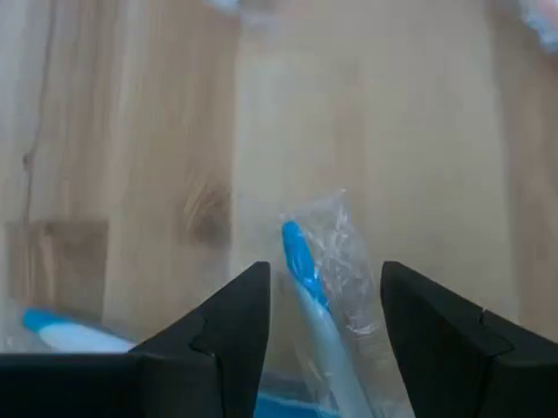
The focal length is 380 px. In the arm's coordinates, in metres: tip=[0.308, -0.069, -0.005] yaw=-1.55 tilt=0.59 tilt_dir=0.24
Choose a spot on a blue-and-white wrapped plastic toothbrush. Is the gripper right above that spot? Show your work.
Blue-and-white wrapped plastic toothbrush: pixel (310, 289)
Spot straight below the gripper: (334, 279)
Gap right in the image ≈ -0.007 m
Gap up in the image ≈ -0.004 m
Image right, in the arm's axes = (cos(yaw), sin(yaw)) = (cos(-1.55), sin(-1.55)) = (0.021, -1.000)
Image up, in the arm's axes = (-sin(yaw), cos(yaw)) = (1.000, 0.021)
Move = gap right × image right + gap up × image up = -0.007 × (0.021, -1.000) + (-0.004) × (1.000, 0.021) = (-0.004, 0.007) m
Goal = tip + move = (0.308, -0.069) + (-0.004, 0.007) = (0.304, -0.062) m
Distance to move = √((-0.004)² + 0.007²) = 0.008 m
Lined up (within 0.02 m)? 0.008 < 0.02, so yes
